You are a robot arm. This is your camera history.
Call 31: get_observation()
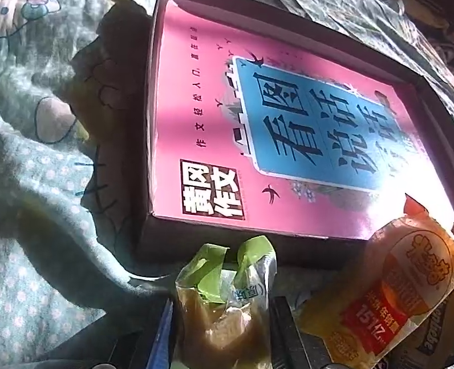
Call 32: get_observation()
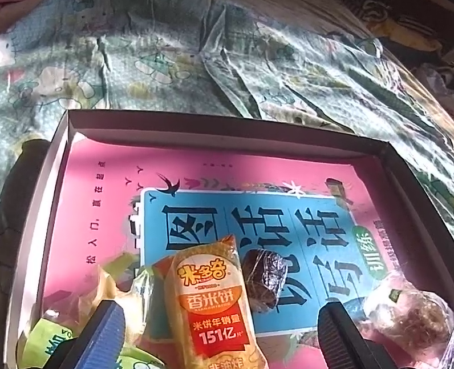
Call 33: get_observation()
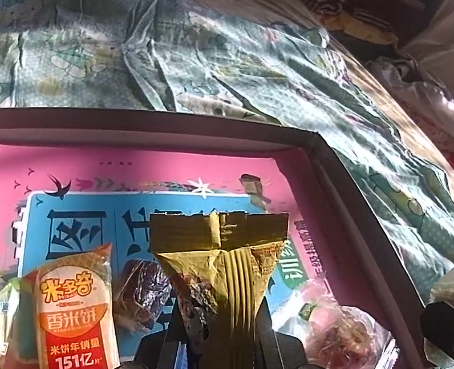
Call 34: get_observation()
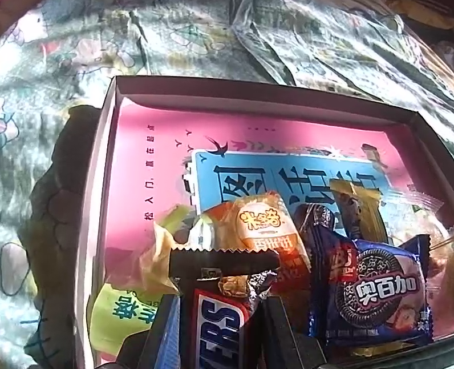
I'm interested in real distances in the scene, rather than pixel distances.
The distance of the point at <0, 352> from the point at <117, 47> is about 12.6 inches.
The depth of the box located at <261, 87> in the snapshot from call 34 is 11.7 inches.
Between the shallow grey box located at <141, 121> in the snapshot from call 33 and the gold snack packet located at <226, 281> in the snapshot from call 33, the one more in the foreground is the gold snack packet.
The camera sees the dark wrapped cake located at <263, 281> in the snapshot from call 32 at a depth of 7.3 inches.
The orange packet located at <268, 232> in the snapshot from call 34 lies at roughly 7.5 inches from the camera.
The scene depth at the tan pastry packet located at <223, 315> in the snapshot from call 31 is 4.0 inches.
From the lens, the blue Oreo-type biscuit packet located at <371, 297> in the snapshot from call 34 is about 5.9 inches away.
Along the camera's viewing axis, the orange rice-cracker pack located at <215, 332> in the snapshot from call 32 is 6.2 inches out.
